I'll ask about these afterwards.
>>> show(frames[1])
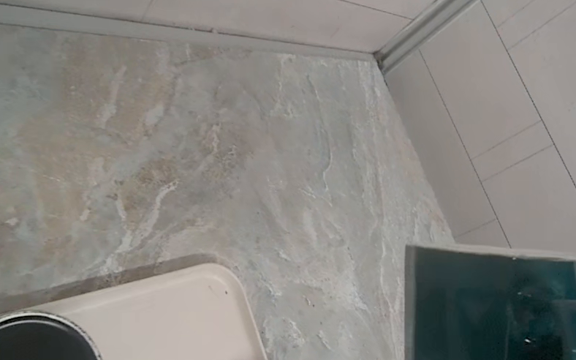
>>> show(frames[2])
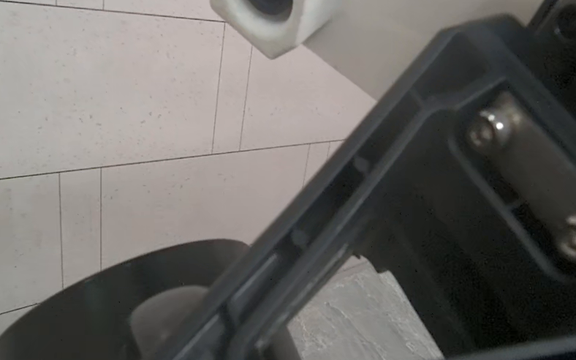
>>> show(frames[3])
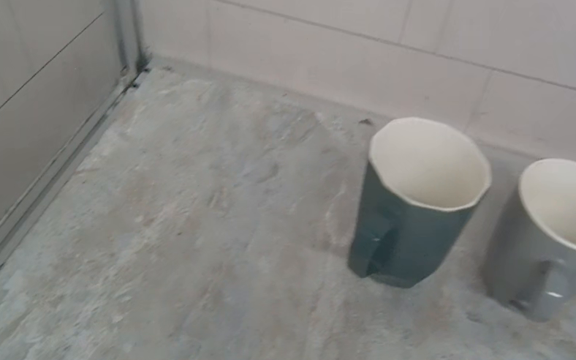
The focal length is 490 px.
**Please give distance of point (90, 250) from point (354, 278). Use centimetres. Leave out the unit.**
21.8

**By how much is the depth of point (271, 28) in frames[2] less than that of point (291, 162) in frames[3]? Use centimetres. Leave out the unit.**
35.0

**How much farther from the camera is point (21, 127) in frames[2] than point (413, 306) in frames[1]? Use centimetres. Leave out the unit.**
19.1

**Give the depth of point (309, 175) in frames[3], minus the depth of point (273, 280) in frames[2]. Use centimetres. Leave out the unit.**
40.0

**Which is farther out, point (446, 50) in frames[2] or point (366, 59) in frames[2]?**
point (366, 59) in frames[2]

